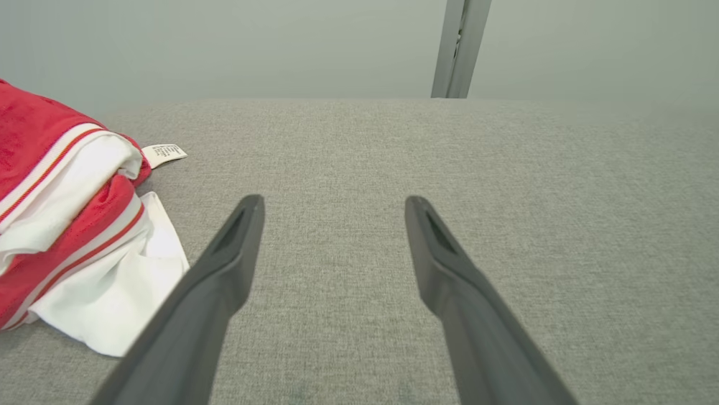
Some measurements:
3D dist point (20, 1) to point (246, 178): 67.0 cm
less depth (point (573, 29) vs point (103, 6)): point (103, 6)
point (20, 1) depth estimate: 53.2 cm
